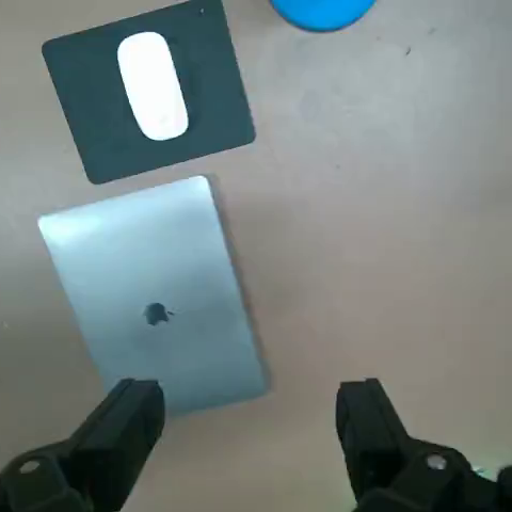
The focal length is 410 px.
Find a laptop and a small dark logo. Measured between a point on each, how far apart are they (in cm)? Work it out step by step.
Laptop: at (142, 261), depth ≈ 51.9 cm
Small dark logo: at (157, 314), depth ≈ 53.5 cm
Offset across the image ≈ 6.9 cm
Depth offset = 53.5 − 51.9 = 1.6 cm
Straight-line distance = √(offset across the image² + depth offset²) = √(6.9² + 1.6²) = 7.1 cm
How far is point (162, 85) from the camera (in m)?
0.452
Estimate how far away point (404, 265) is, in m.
0.525
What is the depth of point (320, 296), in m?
0.533
